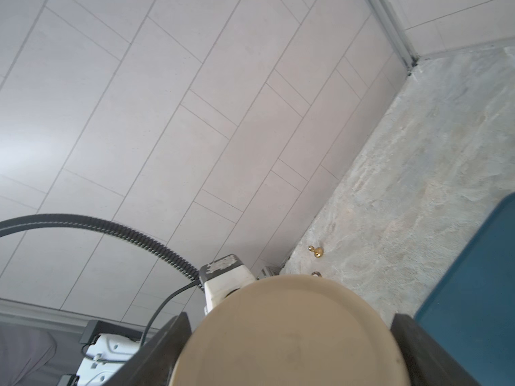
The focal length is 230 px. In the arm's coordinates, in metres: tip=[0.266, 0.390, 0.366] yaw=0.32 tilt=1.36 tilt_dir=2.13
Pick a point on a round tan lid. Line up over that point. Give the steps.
Round tan lid: at (327, 350)
Where the gripper would land: (290, 325)
Offset right in the picture ≈ 0.021 m
Offset up in the picture ≈ -0.012 m
Picture right, in the arm's axes = (cos(yaw), sin(yaw)) = (cos(0.32), sin(0.32)) = (0.949, 0.315)
Picture up, in the arm's axes = (-sin(yaw), cos(yaw)) = (-0.315, 0.949)
Move = offset right × picture right + offset up × picture up = 0.021 × (0.949, 0.315) + (-0.012) × (-0.315, 0.949) = (0.024, -0.005) m
New position = tip + move = (0.266, 0.390) + (0.024, -0.005) = (0.290, 0.385) m
Length of the move = √(0.024² + (-0.005)²) = 0.025 m
Already lined up (within 0.02 m)? 0.025 ≥ 0.02, so no
